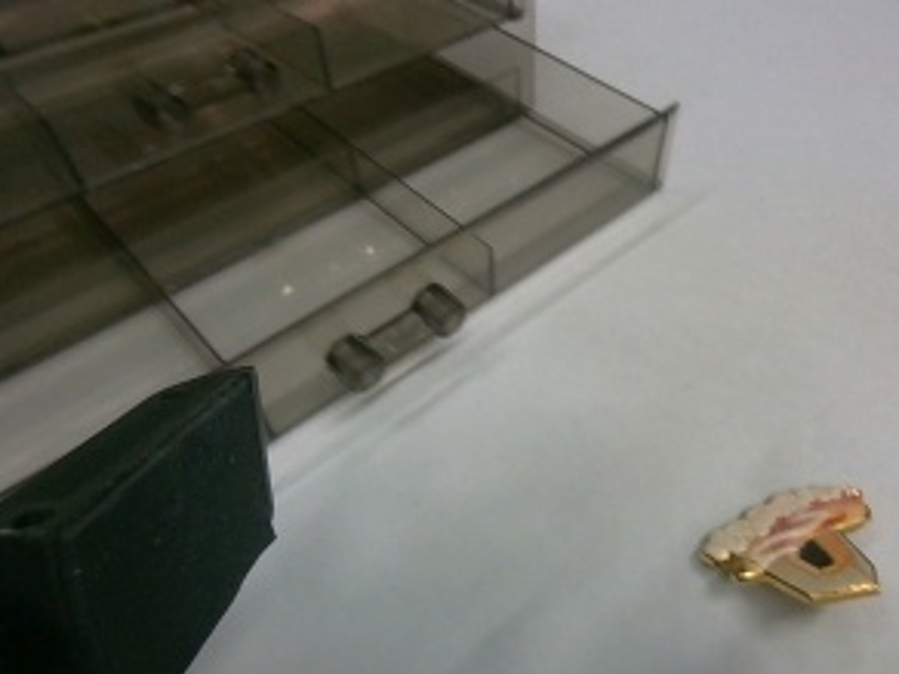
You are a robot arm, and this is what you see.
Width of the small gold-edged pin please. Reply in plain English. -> In reality, the small gold-edged pin is 28 mm wide.
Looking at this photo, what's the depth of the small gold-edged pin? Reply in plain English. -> From where the picture was taken, the small gold-edged pin is about 138 mm away.
